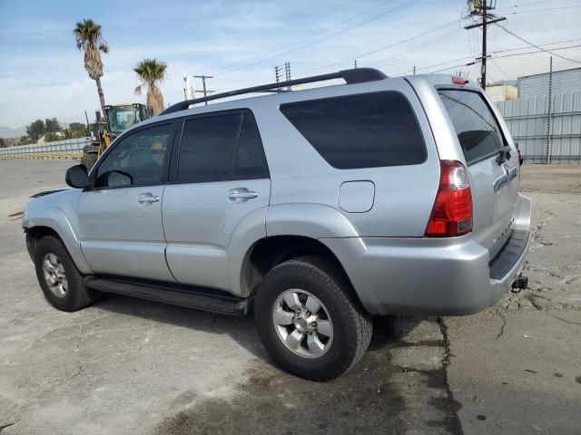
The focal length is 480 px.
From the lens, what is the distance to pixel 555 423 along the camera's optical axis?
2.62 meters

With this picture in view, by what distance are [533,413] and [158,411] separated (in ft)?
7.31

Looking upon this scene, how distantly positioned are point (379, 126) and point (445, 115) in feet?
1.23

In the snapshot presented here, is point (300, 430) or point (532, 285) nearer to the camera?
point (300, 430)

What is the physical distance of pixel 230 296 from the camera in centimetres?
366

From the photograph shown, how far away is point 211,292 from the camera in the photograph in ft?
12.4

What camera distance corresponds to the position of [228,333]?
4.16 meters

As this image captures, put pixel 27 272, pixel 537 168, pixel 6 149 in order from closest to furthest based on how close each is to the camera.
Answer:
pixel 27 272, pixel 537 168, pixel 6 149

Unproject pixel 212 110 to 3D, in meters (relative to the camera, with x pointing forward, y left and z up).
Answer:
(3.73, 0.60, 0.83)

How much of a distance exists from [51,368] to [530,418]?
336 centimetres

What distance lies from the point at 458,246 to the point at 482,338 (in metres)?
1.40

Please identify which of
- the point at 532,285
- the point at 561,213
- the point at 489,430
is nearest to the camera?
the point at 489,430

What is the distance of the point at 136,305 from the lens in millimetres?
5055

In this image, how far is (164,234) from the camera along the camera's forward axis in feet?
12.6

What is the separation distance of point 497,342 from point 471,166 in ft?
5.08

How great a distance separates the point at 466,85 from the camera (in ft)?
11.4

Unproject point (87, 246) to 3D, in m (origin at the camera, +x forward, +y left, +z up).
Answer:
(4.45, 1.87, -0.26)

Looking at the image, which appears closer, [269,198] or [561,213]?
[269,198]

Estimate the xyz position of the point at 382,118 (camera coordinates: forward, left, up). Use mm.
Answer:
(2906, -554, 598)

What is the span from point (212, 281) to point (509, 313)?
2523 millimetres

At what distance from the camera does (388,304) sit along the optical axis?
289 centimetres

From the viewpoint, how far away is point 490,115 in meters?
3.93

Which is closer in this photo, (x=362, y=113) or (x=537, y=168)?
(x=362, y=113)
